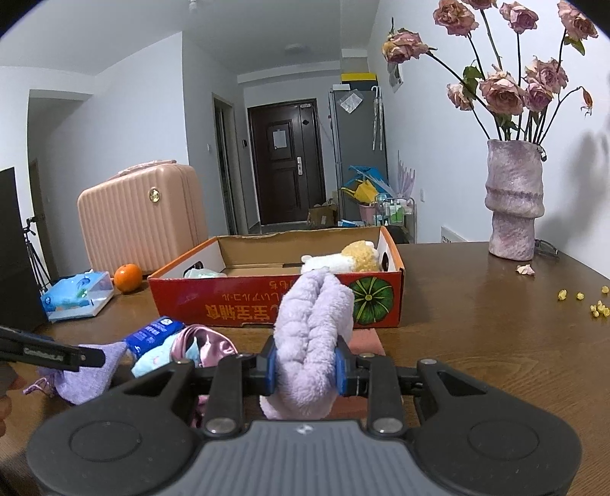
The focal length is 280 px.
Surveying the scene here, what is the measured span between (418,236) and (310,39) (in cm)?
297.3

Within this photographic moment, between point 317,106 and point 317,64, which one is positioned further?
point 317,106

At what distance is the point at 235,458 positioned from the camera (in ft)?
0.148

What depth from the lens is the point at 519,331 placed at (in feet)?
0.858

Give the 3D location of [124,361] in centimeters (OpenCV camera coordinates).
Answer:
(-22.2, 10.4, 28.5)

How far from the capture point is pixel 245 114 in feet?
13.675

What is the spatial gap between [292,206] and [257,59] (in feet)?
8.378

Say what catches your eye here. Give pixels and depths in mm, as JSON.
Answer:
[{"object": "fluffy lilac towel", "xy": [310, 335], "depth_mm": 128}, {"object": "cream-and-yellow plush", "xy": [347, 261], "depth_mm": 400}, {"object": "red cardboard box", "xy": [244, 305], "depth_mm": 331}]

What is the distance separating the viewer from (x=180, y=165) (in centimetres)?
53.8

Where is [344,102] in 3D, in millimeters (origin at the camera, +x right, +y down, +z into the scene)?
(402, -1818, 2560)

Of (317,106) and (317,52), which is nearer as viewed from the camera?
(317,52)

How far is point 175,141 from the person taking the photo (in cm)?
240.0

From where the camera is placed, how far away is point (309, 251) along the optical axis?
20.76 inches

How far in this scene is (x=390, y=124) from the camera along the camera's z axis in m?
2.334

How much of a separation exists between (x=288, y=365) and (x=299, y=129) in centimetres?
484.8

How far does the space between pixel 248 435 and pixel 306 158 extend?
4843 millimetres

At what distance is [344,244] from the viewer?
0.512 metres

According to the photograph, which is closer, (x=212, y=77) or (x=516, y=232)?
(x=516, y=232)
